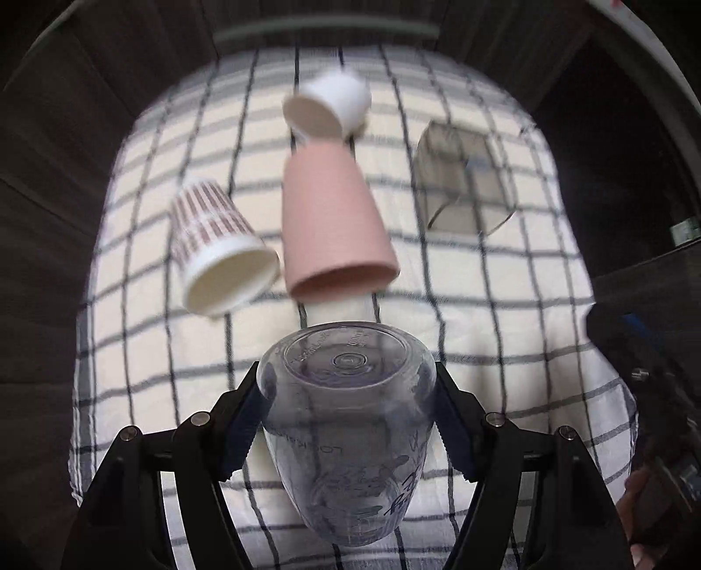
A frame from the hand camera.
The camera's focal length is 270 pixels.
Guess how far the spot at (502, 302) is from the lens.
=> around 0.224 m
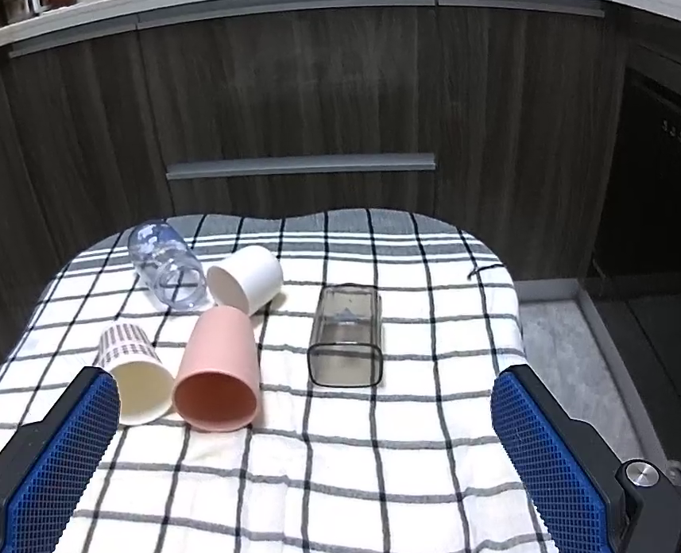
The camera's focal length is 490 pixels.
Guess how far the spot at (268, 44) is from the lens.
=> around 0.843 m
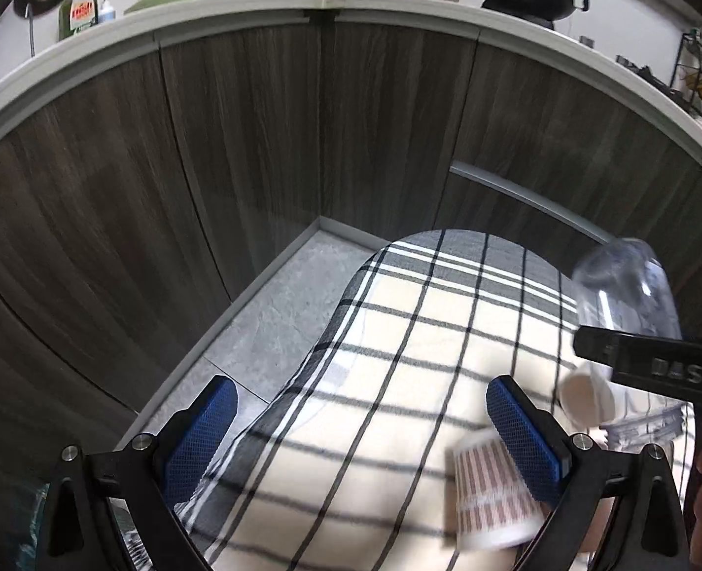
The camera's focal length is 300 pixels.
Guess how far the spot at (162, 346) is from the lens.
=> around 0.580 m
